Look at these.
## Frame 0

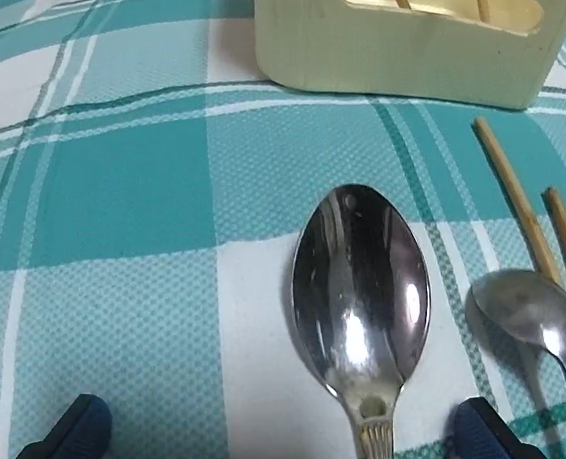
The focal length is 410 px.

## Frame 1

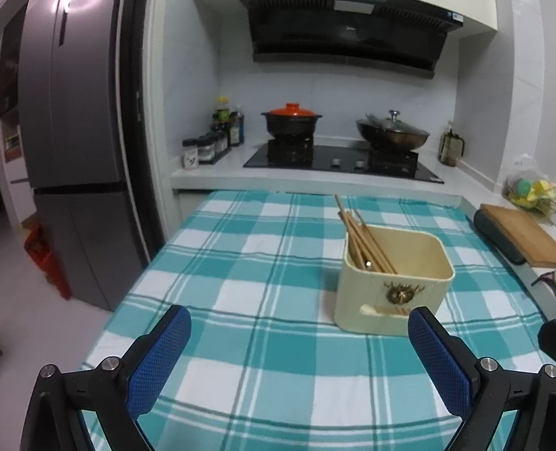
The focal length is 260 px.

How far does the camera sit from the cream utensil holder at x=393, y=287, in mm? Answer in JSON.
{"result_mm": 303}
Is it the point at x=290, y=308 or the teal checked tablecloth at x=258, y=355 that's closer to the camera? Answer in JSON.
{"result": "teal checked tablecloth at x=258, y=355"}
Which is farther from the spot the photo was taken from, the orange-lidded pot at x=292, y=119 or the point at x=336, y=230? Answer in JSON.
{"result": "orange-lidded pot at x=292, y=119"}
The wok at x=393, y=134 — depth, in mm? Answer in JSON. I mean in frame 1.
{"result_mm": 850}
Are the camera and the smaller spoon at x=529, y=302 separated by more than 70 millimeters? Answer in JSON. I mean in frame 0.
{"result": true}
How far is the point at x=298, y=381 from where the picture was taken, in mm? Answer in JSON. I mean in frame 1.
{"result_mm": 295}
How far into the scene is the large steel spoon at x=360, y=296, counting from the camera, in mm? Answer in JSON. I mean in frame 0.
{"result_mm": 107}
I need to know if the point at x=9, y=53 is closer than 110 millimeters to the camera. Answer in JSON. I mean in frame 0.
{"result": false}
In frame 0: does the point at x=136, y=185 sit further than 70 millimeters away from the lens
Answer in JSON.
{"result": true}
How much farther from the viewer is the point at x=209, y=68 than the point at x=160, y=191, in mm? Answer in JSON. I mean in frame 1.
{"result_mm": 209}
